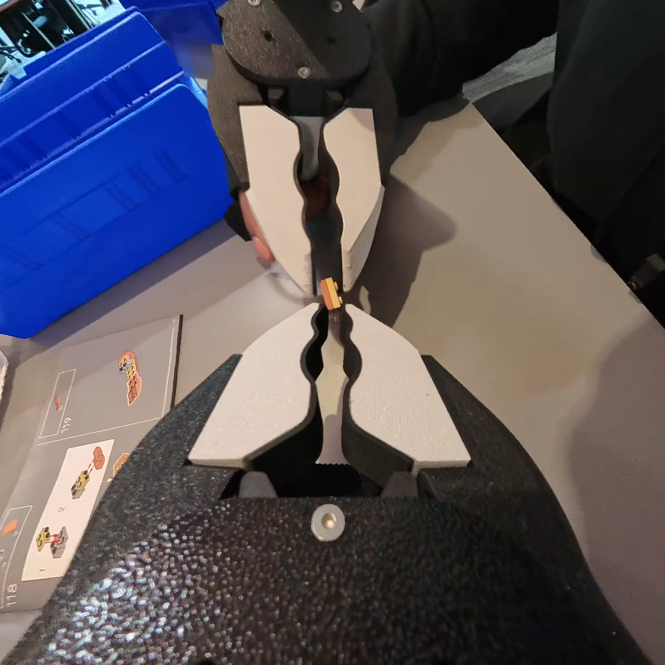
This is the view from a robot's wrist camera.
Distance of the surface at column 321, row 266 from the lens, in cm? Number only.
22.6
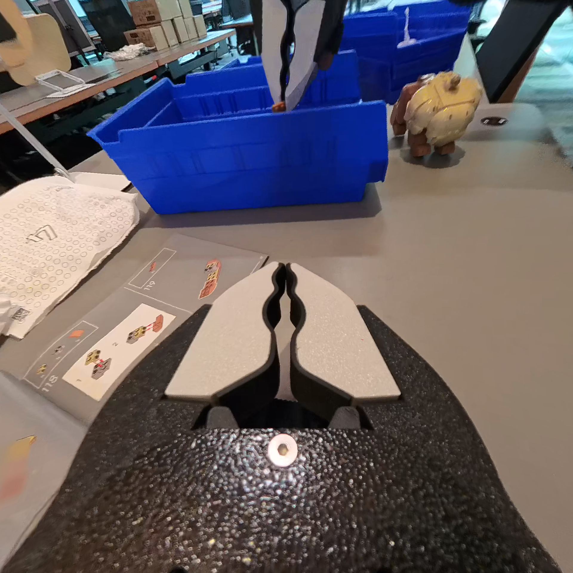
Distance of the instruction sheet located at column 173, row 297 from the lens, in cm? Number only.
22.6
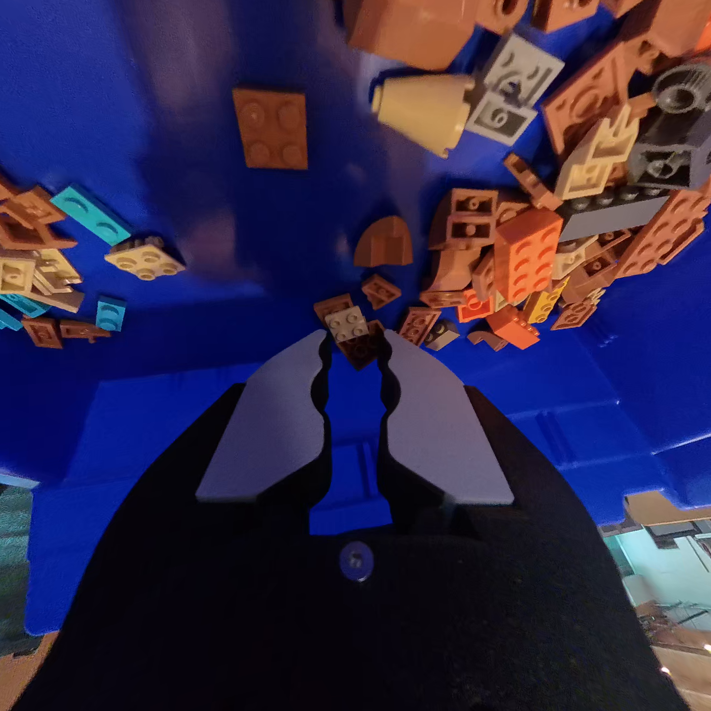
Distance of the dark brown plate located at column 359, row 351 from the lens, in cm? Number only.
14.9
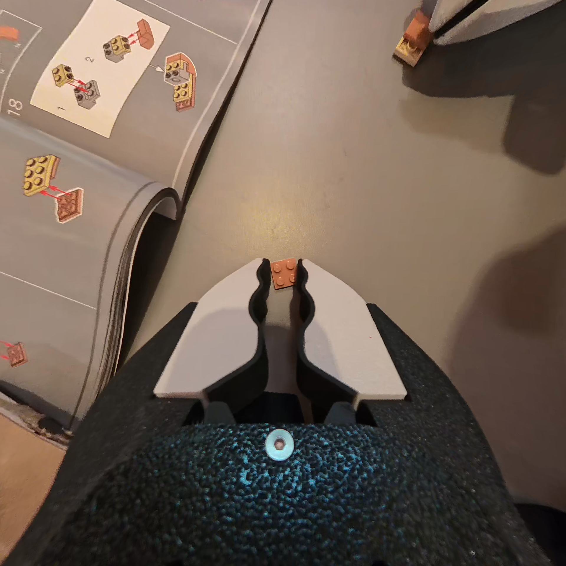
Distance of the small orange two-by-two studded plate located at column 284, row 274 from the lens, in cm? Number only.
14.4
